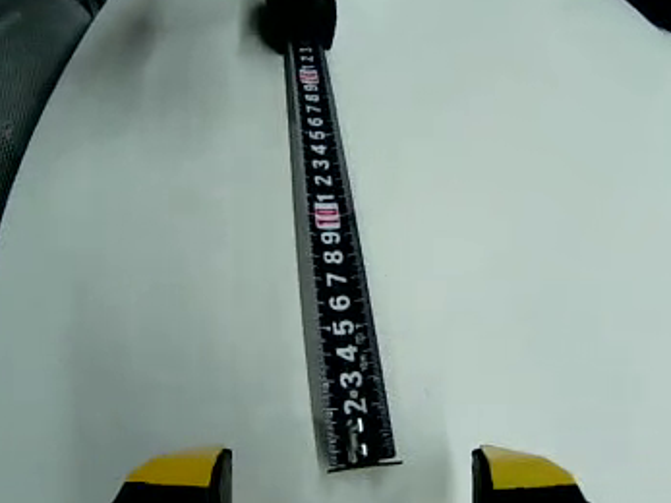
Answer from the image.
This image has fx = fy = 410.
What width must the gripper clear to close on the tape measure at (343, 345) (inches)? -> Approximately 1.0 in.
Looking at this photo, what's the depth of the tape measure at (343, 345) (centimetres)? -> 14.6 cm from the camera.
